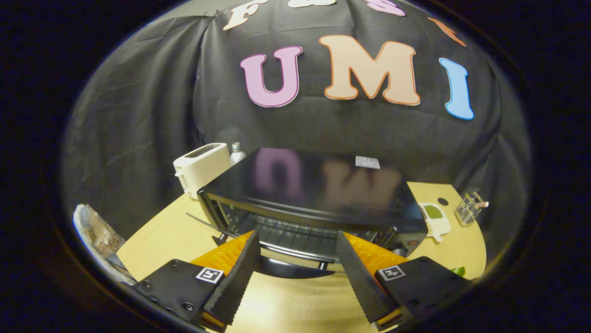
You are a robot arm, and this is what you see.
* **the small bottle at column 237, row 153 z-depth:** 49.6 cm
* **depth to the black toaster oven at column 322, row 185:** 23.6 cm
* **estimated depth of the surface at column 275, row 55:** 49.2 cm
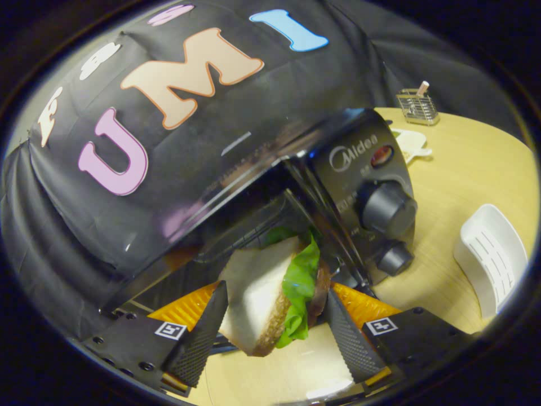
* **the black toaster oven at column 354, row 170 z-depth:** 8.6 cm
* **depth to the surface at column 404, row 173:** 9.7 cm
* **estimated depth of the surface at column 347, row 307:** 9.2 cm
